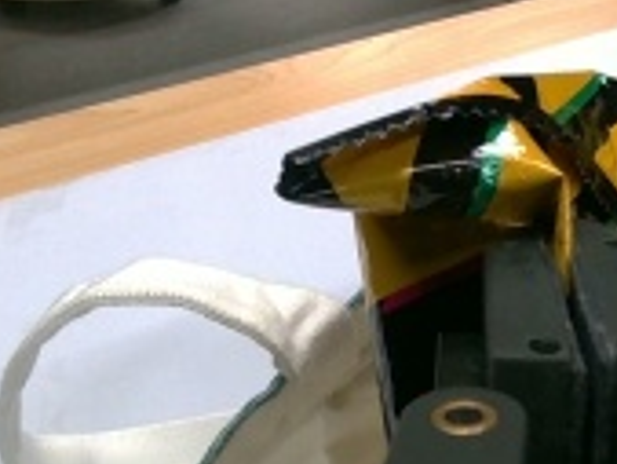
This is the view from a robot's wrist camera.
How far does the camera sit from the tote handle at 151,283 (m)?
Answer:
0.196m.
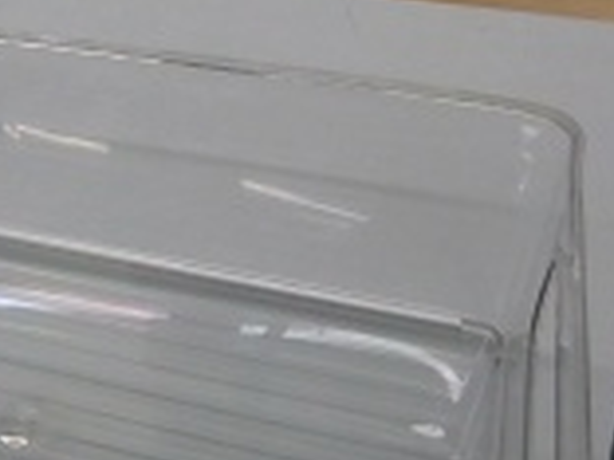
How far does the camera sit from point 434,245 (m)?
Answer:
0.295m.
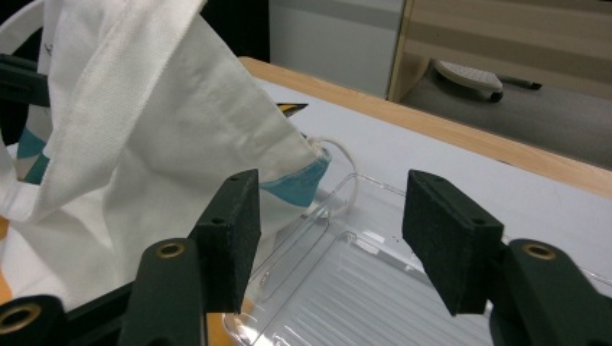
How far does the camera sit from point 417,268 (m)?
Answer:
0.281m.
